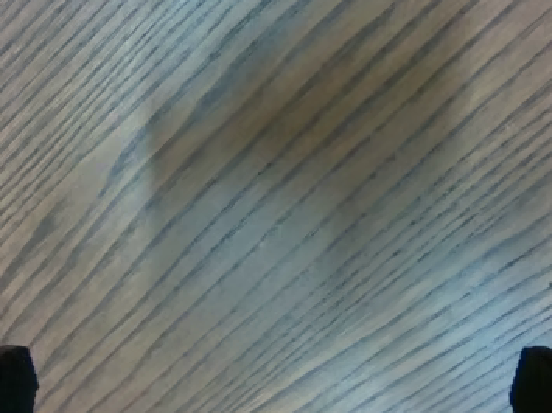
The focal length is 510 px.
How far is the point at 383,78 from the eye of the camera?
0.182 m

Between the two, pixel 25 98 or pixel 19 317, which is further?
pixel 19 317

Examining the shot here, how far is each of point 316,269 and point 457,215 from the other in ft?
0.194

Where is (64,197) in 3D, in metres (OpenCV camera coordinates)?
(-0.084, -0.003, 0.199)

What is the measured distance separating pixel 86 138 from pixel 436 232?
0.141 m

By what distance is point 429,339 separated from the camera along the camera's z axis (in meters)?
0.214

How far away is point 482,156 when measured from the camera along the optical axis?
19.0 cm

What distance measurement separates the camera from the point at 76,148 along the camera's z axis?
0.192 m

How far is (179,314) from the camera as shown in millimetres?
213

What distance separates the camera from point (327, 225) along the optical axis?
0.656 feet

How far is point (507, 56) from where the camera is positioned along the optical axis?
0.179 meters

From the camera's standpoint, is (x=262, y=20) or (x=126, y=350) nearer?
(x=262, y=20)

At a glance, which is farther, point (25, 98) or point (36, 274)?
point (36, 274)

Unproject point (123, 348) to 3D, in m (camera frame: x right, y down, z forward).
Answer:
(-0.066, 0.062, 0.219)

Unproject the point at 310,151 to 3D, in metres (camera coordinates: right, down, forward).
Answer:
(0.013, -0.021, 0.191)

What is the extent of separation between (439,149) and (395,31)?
46 mm

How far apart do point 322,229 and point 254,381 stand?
7.7 cm

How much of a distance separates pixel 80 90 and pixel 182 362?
0.397 feet

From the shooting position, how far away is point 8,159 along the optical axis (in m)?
0.194

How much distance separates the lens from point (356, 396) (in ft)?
0.734

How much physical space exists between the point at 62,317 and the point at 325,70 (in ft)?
0.491
